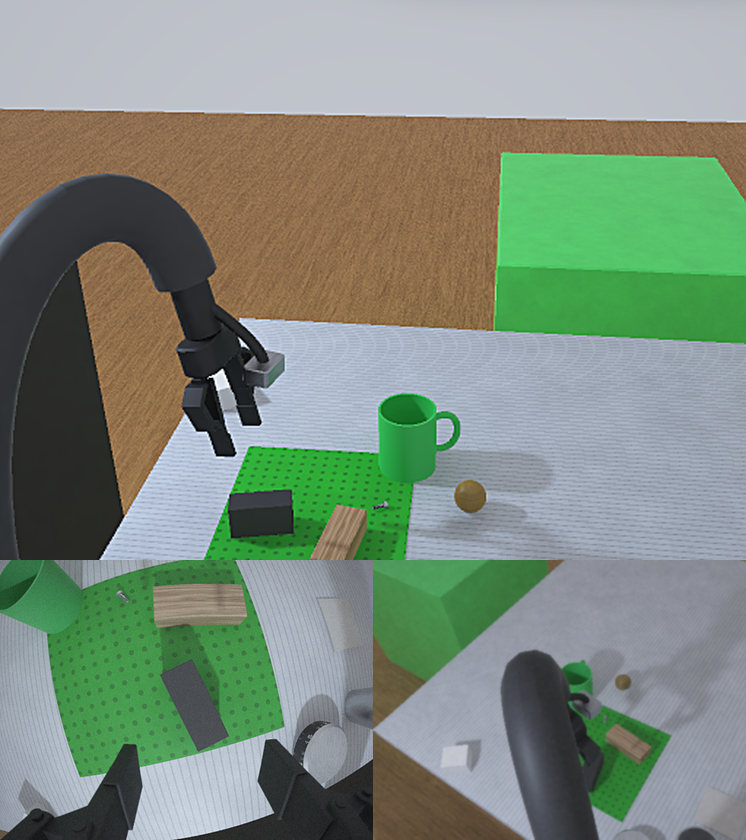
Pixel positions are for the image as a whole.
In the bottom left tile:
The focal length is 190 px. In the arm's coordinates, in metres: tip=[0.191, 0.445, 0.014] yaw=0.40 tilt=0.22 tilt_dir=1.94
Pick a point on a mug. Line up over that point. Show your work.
Mug: pixel (43, 597)
Where the gripper would land: (191, 731)
Gap right in the image: about -0.149 m
Gap up in the image: about 0.137 m
Image right, in the arm's axes = (cos(yaw), sin(yaw)) = (cos(0.40), sin(0.40)) = (0.921, 0.389)
Image up, in the arm's axes = (-sin(yaw), cos(yaw)) = (-0.389, 0.921)
Move = gap right * image right + gap up * image up = -0.149 * (0.921, 0.389) + 0.137 * (-0.389, 0.921) = (-0.191, 0.068) m
New position = tip + move = (0.191, 0.445) + (-0.191, 0.068) = (0.000, 0.513) m
Length of the move = sqrt((-0.191)^2 + 0.068^2) = 0.203 m
Lined up to begin with (within 0.02 m)? 0.203 >= 0.02, so no
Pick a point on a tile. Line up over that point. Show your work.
Tile: pixel (340, 623)
Where the gripper would land: (191, 731)
Gap right in the image: about 0.247 m
Gap up in the image: about 0.144 m
Image right, in the arm's axes = (cos(yaw), sin(yaw)) = (cos(0.40), sin(0.40)) = (0.921, 0.389)
Image up, in the arm's axes = (-sin(yaw), cos(yaw)) = (-0.389, 0.921)
Move = gap right * image right + gap up * image up = 0.247 * (0.921, 0.389) + 0.144 * (-0.389, 0.921) = (0.171, 0.229) m
New position = tip + move = (0.191, 0.445) + (0.171, 0.229) = (0.362, 0.674) m
Length of the move = sqrt(0.171^2 + 0.229^2) = 0.286 m
Lined up to begin with (within 0.02 m)? 0.286 >= 0.02, so no
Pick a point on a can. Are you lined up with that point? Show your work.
Can: pixel (321, 749)
Where the gripper would land: (191, 731)
Gap right in the image: about 0.166 m
Gap up in the image: about -0.039 m
Image right, in the arm's axes = (cos(yaw), sin(yaw)) = (cos(0.40), sin(0.40)) = (0.921, 0.389)
Image up, in the arm's axes = (-sin(yaw), cos(yaw)) = (-0.389, 0.921)
Move = gap right * image right + gap up * image up = 0.166 * (0.921, 0.389) + (-0.039) * (-0.389, 0.921) = (0.168, 0.029) m
New position = tip + move = (0.191, 0.445) + (0.168, 0.029) = (0.359, 0.474) m
Length of the move = sqrt(0.168^2 + 0.029^2) = 0.170 m
Lined up (within 0.02 m)? 0.170 >= 0.02, so no
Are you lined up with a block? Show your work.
Block: pixel (199, 605)
Where the gripper would land: (191, 731)
Gap right in the image: about 0.012 m
Gap up in the image: about 0.128 m
Image right, in the arm's axes = (cos(yaw), sin(yaw)) = (cos(0.40), sin(0.40)) = (0.921, 0.389)
Image up, in the arm's axes = (-sin(yaw), cos(yaw)) = (-0.389, 0.921)
Move = gap right * image right + gap up * image up = 0.012 * (0.921, 0.389) + 0.128 * (-0.389, 0.921) = (-0.039, 0.123) m
New position = tip + move = (0.191, 0.445) + (-0.039, 0.123) = (0.152, 0.568) m
Length of the move = sqrt((-0.039)^2 + 0.123^2) = 0.129 m
Lined up (within 0.02 m)? 0.129 >= 0.02, so no
